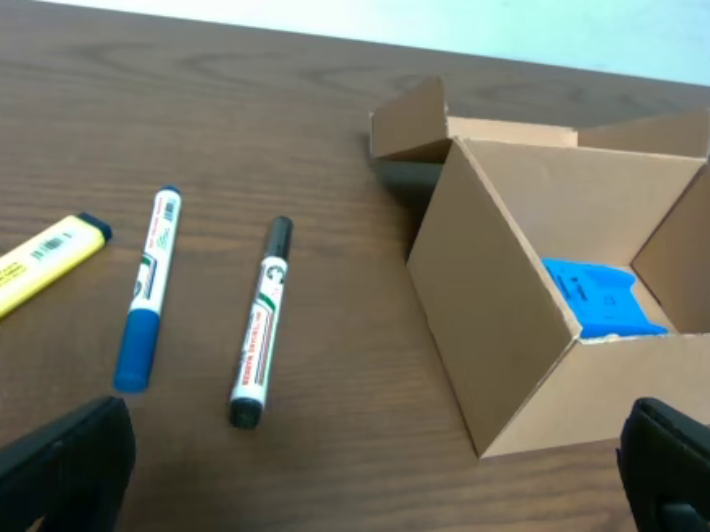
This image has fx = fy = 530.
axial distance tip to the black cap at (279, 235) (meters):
0.220
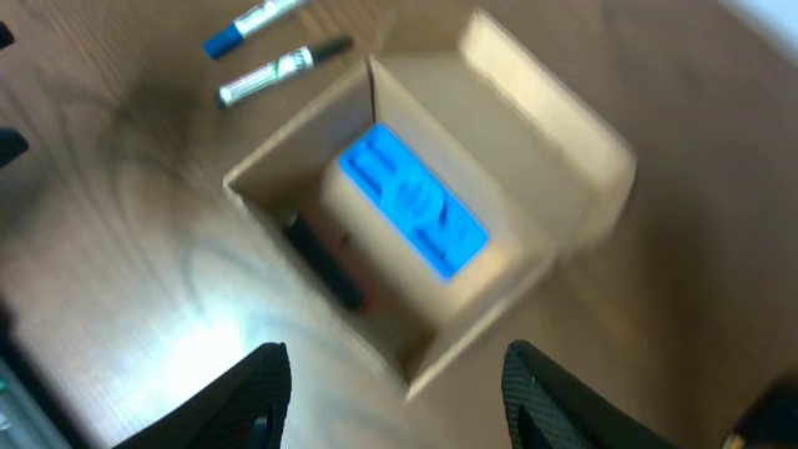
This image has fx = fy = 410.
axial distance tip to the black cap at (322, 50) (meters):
0.351
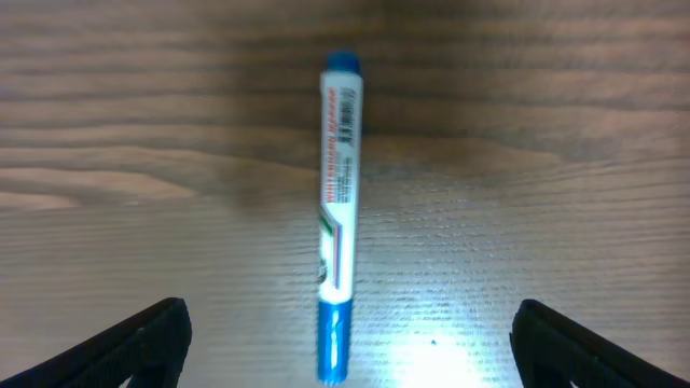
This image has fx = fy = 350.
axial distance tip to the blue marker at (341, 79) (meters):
0.067
